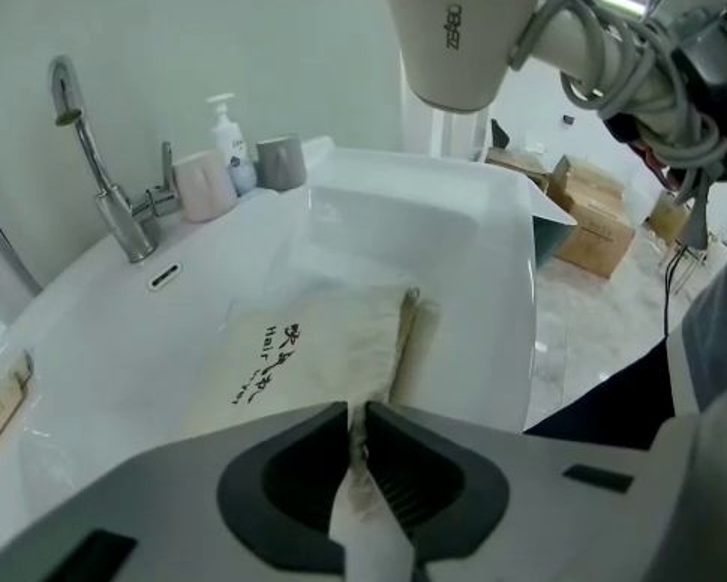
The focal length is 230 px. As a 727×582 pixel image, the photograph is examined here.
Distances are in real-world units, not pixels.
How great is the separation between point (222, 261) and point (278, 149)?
8.60 inches

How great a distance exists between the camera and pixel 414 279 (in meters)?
0.360

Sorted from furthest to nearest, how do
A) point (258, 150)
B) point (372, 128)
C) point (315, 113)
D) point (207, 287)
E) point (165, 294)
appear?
point (372, 128), point (315, 113), point (258, 150), point (207, 287), point (165, 294)

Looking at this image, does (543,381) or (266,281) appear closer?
(266,281)

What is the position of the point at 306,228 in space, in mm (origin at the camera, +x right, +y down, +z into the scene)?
(-112, -124, 430)

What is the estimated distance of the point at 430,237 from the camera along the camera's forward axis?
33.5 centimetres

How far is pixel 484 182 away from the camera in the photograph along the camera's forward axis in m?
0.363

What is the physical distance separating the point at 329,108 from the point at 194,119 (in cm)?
48.0

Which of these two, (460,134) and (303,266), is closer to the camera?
(303,266)

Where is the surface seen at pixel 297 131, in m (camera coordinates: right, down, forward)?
(-0.199, -0.498, 0.602)

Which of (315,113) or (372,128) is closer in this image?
(315,113)

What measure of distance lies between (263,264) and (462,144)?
7.073 feet

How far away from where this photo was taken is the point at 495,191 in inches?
13.24

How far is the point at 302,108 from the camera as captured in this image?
22.86 inches

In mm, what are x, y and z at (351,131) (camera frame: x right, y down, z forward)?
(-42, -647, 808)

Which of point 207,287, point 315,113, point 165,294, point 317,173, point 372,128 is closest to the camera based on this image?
point 165,294

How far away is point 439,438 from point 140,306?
14.01 inches

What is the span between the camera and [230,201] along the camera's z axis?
30.5 centimetres

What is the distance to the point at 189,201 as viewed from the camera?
26.1cm

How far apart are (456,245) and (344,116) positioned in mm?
765

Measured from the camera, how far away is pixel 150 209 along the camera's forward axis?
0.742 ft

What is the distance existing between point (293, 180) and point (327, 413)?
41.7 cm

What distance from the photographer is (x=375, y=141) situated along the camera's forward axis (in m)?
0.968
